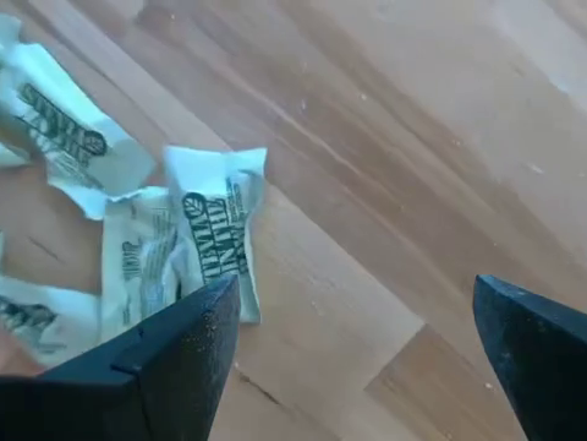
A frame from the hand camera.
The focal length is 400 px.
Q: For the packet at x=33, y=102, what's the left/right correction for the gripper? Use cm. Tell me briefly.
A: 10.8 cm left to line up with the packet at x=33, y=102.
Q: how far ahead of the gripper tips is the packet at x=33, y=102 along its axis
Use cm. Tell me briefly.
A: About 4.0 cm, forward only.
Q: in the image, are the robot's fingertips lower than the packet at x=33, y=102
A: Yes.
